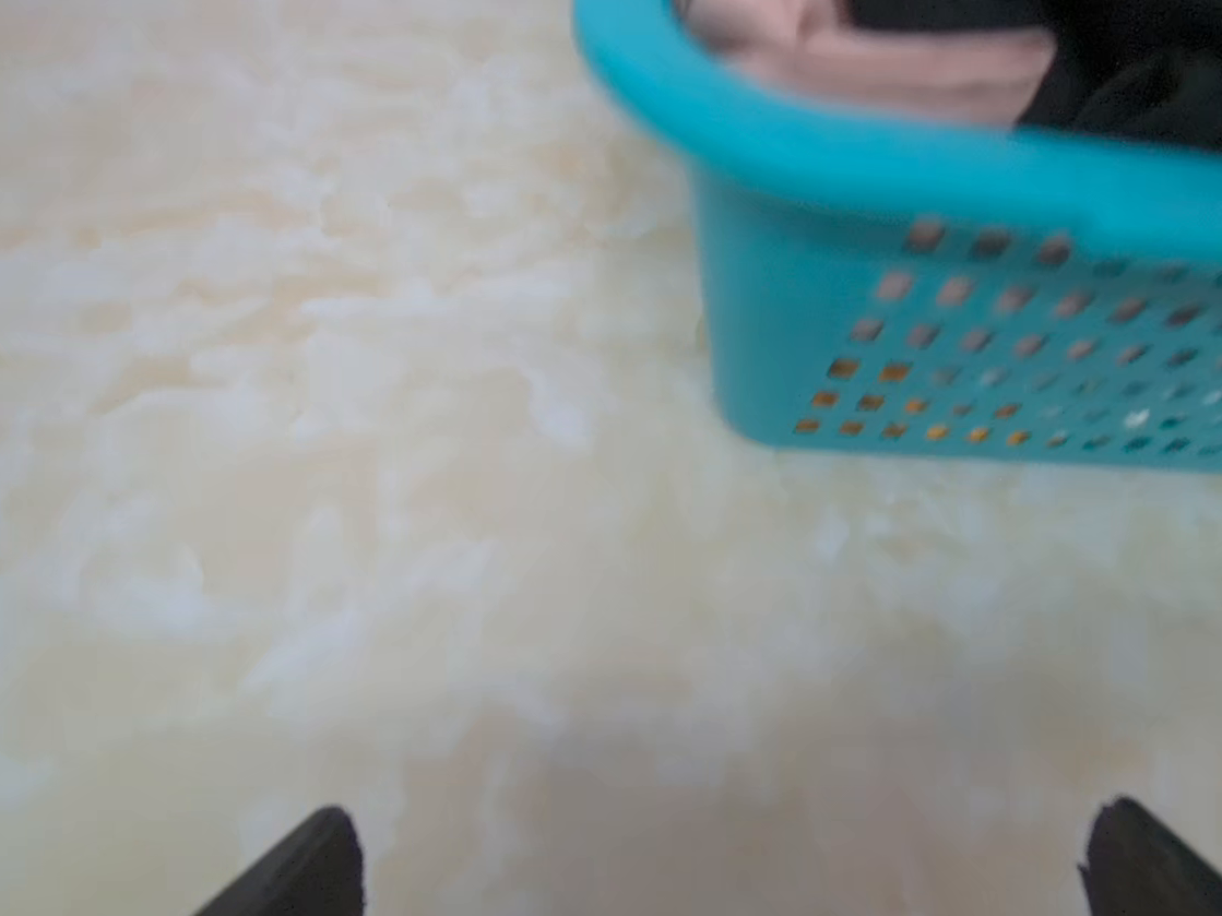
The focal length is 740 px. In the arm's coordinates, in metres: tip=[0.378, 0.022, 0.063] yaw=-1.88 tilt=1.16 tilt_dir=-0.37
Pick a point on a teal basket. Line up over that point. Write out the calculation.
Teal basket: at (970, 294)
Where the gripper would land: (674, 909)
Offset right in the image ~ 0.040 m
Offset up in the image ~ 0.074 m
Image right, in the arm's axes = (cos(yaw), sin(yaw)) = (cos(-1.88), sin(-1.88)) = (-0.304, -0.953)
Image up, in the arm's axes = (-sin(yaw), cos(yaw)) = (0.953, -0.304)
Move = offset right * image right + offset up * image up = 0.040 * (-0.304, -0.953) + 0.074 * (0.953, -0.304) = (0.058, -0.061) m
Goal = tip + move = (0.378, 0.022) + (0.058, -0.061) = (0.436, -0.039) m
Length of the move = sqrt(0.058**2 + (-0.061)**2) = 0.084 m
Already lined up (within 0.02 m)? 0.084 >= 0.02, so no
